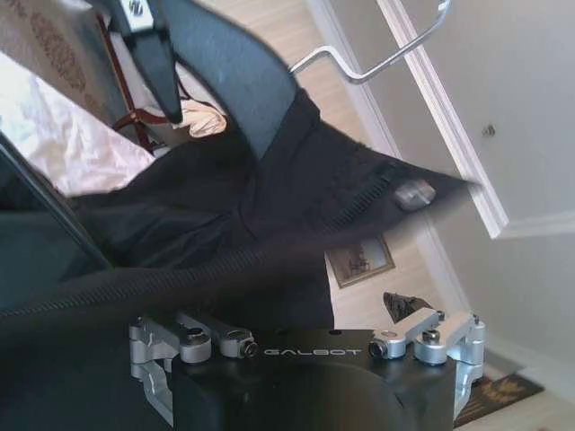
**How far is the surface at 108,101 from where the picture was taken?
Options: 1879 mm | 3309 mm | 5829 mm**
3309 mm

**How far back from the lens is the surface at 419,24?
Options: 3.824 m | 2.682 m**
2.682 m

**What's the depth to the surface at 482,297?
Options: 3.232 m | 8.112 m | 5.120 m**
3.232 m

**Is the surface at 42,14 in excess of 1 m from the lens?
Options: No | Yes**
Yes

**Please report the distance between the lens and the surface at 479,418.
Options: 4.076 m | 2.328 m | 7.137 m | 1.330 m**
2.328 m

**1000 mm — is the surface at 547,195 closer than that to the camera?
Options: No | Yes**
No

